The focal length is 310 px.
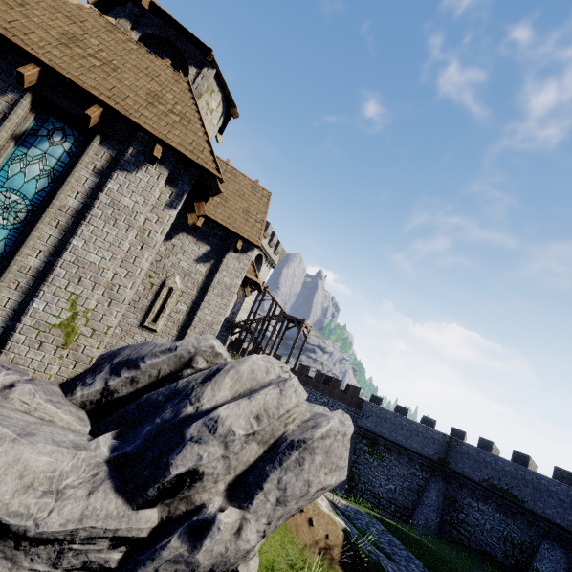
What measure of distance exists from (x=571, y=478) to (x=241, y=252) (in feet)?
103

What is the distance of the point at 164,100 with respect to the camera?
8151mm

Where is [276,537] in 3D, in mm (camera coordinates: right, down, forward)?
(-304, 7963, 9587)

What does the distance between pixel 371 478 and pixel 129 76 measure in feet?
112

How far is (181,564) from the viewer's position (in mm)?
5065

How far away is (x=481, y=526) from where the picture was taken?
23743 mm

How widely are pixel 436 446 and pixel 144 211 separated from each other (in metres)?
31.8

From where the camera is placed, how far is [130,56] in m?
8.35

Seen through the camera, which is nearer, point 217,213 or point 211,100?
point 217,213

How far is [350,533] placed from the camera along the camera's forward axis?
11811 millimetres

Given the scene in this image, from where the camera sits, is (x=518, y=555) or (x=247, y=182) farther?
(x=518, y=555)

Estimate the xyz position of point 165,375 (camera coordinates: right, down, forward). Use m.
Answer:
(-2.74, 2.02, 6.85)

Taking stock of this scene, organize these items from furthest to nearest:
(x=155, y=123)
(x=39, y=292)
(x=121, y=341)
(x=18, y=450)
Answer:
1. (x=121, y=341)
2. (x=155, y=123)
3. (x=39, y=292)
4. (x=18, y=450)

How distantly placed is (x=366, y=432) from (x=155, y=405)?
2885 centimetres

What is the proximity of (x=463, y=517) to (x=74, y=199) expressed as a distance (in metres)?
33.7

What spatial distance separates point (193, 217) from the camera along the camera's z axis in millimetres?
10261

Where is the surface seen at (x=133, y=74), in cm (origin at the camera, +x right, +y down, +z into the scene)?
(-395, -546, 793)

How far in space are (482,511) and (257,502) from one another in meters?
28.2

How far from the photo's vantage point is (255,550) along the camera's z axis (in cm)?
642

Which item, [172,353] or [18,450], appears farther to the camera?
[172,353]

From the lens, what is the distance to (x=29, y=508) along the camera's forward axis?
160 inches

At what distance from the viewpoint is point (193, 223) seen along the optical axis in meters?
10.2

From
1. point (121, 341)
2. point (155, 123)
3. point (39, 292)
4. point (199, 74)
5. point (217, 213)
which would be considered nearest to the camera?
point (39, 292)
